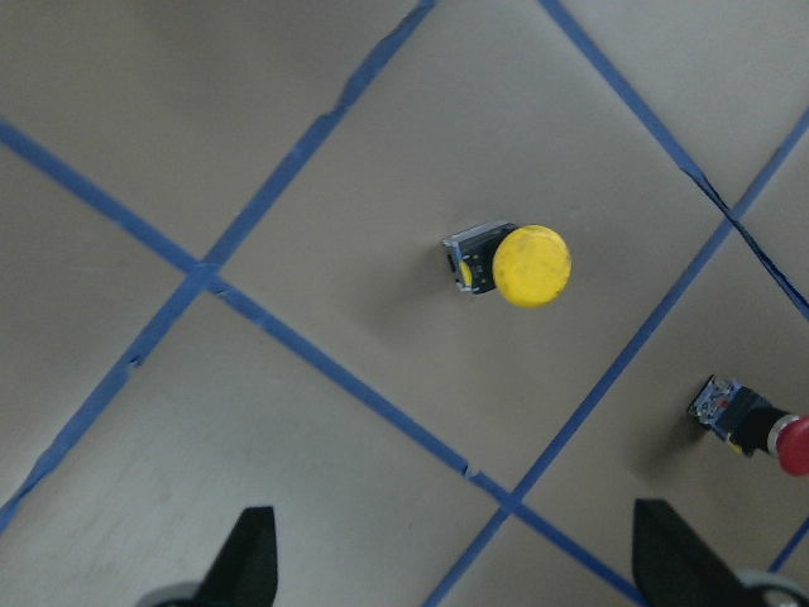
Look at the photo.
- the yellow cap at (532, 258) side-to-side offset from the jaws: right: 47 millimetres
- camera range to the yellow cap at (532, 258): 276 millimetres
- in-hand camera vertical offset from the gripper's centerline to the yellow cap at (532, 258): up: 66 millimetres
